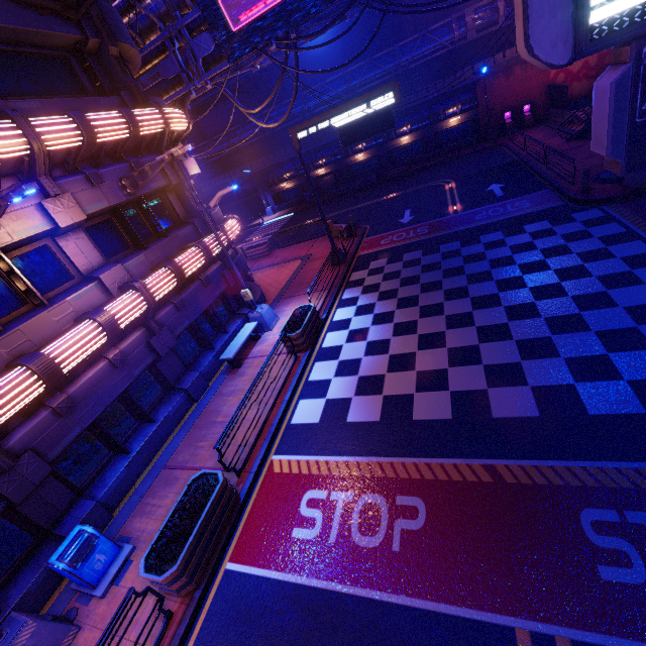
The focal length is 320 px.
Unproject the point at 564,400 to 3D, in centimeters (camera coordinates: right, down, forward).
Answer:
(543, 173, 725)

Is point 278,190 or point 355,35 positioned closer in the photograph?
point 278,190

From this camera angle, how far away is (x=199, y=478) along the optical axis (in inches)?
315

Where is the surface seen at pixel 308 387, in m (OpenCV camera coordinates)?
(-0.49, 2.16, 10.88)

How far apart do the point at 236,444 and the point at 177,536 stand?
9.95 feet

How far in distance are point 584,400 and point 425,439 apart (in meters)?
3.53

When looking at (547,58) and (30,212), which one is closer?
(547,58)

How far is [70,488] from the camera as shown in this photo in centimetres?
870

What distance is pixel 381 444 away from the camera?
8016 mm

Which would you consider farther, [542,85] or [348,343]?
[542,85]

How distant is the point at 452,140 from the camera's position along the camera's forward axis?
34.3 meters

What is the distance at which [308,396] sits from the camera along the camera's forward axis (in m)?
10.5

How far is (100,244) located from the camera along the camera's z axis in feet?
34.8

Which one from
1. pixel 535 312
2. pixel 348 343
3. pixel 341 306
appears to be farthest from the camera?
pixel 341 306

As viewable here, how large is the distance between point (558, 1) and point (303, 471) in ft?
28.4

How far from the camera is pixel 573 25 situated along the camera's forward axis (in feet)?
6.20

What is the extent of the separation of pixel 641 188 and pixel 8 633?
23.5 m

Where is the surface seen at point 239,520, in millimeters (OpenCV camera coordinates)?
(-1984, 4701, 7695)

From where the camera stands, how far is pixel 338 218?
2889cm

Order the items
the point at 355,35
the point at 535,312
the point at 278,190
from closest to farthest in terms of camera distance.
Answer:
the point at 535,312 < the point at 278,190 < the point at 355,35

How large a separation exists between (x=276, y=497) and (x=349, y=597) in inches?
109

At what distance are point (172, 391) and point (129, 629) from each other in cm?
684

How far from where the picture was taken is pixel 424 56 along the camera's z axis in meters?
31.7
